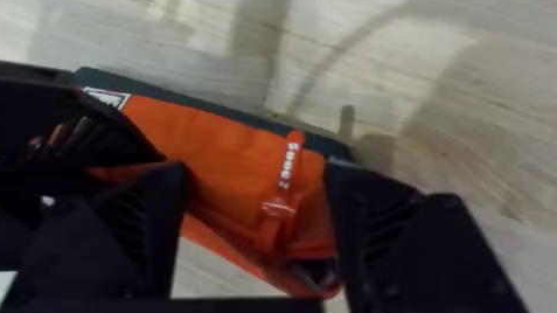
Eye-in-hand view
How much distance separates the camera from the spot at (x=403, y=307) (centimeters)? Maybe 10.8cm.
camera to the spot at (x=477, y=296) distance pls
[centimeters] 11.1cm.
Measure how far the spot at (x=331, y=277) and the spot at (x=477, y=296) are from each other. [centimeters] That's roughly 12.0cm.
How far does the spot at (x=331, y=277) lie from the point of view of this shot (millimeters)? Depth: 225mm.
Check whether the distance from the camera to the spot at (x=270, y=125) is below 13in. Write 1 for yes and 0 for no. 1
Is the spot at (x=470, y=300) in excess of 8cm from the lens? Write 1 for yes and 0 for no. 1
